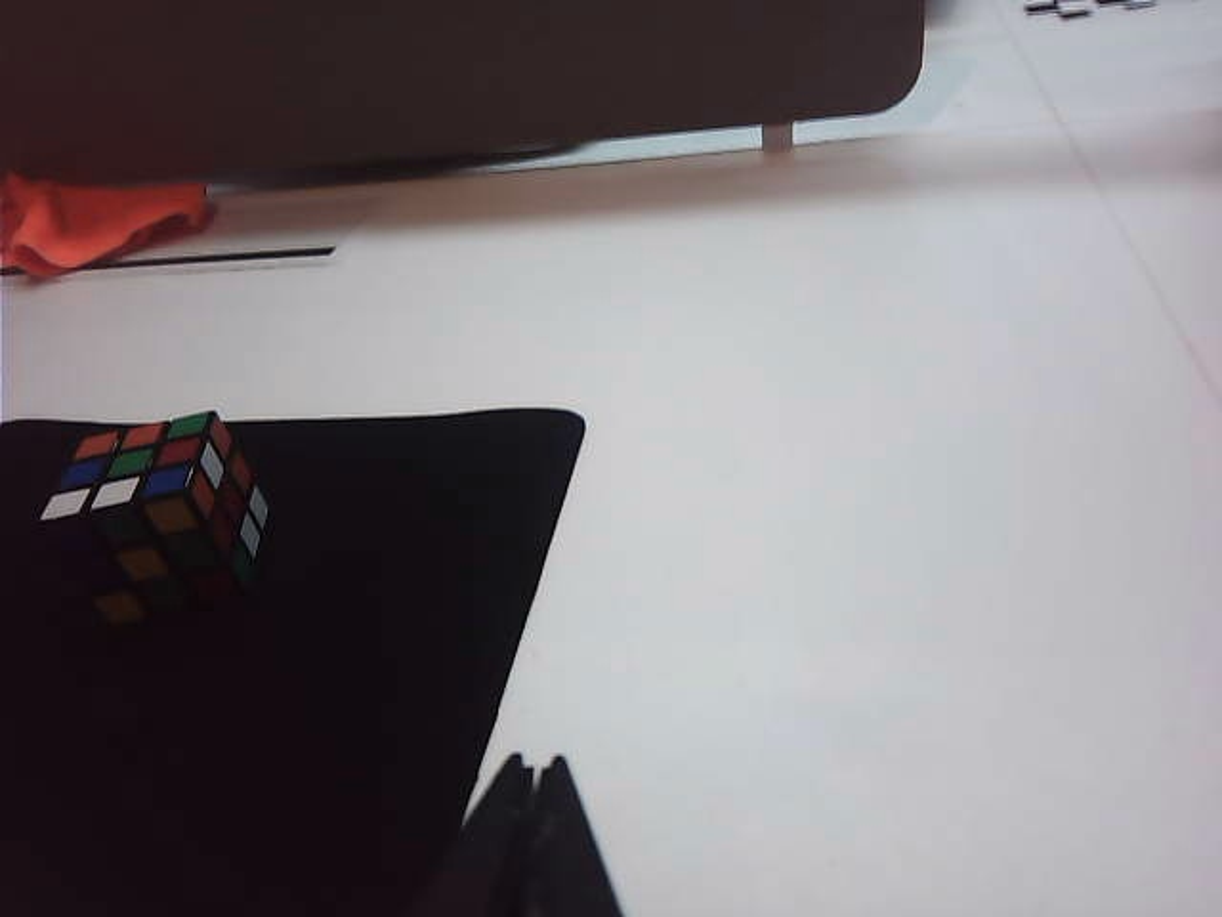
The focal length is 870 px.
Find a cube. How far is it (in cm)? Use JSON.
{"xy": [155, 511], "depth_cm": 32.9}
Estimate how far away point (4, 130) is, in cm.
77.3
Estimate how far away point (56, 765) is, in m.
0.307
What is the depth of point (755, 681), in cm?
29.5
